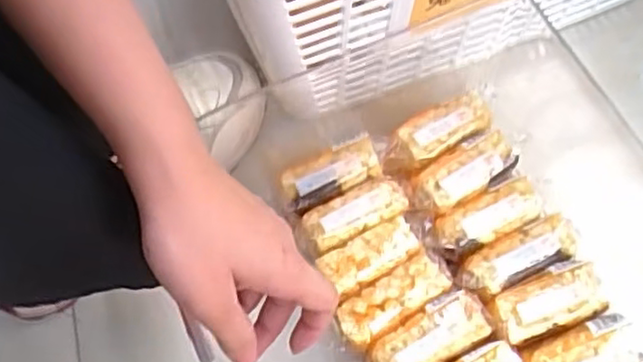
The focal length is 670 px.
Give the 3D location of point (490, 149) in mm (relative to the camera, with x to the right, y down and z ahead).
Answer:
(123, -23, 485)

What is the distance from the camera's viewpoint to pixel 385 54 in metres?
0.472

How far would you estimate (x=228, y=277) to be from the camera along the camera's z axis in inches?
12.01

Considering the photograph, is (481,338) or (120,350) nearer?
(481,338)

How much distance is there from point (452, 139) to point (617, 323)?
166mm

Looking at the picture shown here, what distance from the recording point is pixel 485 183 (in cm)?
47.7

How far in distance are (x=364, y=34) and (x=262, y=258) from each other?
0.198m

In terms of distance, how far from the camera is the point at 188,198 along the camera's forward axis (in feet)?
0.964

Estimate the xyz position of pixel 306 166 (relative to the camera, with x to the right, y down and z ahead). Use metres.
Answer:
(-0.011, -0.011, 0.492)

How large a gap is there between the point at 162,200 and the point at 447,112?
0.895ft

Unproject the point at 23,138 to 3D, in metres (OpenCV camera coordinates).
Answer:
(-0.122, -0.017, 0.275)

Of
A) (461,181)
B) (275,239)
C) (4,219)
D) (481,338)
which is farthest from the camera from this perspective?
(461,181)

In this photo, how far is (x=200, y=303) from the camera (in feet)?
1.003

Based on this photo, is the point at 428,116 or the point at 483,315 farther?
the point at 428,116

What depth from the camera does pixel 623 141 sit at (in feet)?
1.601

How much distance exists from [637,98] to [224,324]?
41.6 centimetres

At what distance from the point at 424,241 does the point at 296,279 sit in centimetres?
16.4

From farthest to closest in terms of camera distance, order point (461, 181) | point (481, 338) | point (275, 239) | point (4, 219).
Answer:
1. point (461, 181)
2. point (481, 338)
3. point (275, 239)
4. point (4, 219)

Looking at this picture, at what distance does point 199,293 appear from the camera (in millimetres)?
304

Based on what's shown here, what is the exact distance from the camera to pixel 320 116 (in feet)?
1.767

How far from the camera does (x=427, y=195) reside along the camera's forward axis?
473 mm

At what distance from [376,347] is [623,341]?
160 millimetres

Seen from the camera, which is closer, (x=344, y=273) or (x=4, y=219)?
(x=4, y=219)
